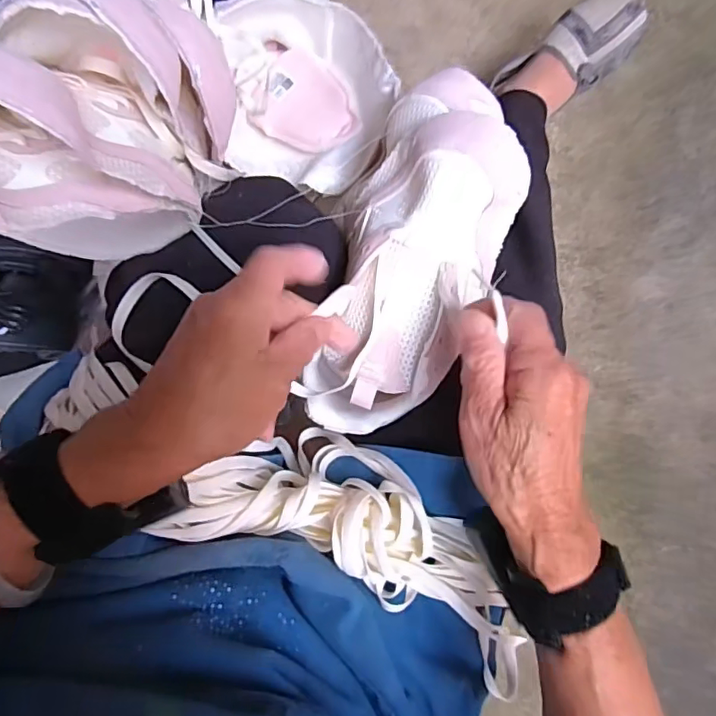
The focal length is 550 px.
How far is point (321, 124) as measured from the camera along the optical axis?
1.593ft

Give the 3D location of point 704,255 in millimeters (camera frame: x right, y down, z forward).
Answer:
(497, -146, 793)

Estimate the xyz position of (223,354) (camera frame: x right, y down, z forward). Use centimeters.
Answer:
(-5.9, -0.2, 24.4)

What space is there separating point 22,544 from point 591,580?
0.838 ft

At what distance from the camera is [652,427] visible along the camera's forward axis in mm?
806

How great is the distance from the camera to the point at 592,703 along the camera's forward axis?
0.848 feet

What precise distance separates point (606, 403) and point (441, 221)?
565 mm

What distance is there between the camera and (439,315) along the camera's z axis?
0.348 m

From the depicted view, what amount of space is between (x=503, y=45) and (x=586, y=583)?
28.33 inches

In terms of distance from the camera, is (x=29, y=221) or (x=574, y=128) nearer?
(x=29, y=221)

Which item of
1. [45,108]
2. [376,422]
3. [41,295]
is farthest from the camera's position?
[41,295]

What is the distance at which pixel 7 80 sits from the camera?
0.238 m

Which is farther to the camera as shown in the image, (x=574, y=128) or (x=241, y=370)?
(x=574, y=128)

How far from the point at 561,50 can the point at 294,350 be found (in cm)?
54.2

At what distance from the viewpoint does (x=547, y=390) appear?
10.56 inches

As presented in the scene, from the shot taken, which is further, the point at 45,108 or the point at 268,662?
the point at 268,662

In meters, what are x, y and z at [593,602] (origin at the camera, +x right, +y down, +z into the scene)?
(0.111, 0.115, 0.261)

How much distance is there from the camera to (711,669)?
85.4 centimetres

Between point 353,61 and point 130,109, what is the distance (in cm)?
23.1

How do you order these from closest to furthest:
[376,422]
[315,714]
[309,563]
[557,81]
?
[315,714] < [309,563] < [376,422] < [557,81]

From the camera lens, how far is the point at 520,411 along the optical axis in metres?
0.270

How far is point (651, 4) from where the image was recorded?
0.769 meters

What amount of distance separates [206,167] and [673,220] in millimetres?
701
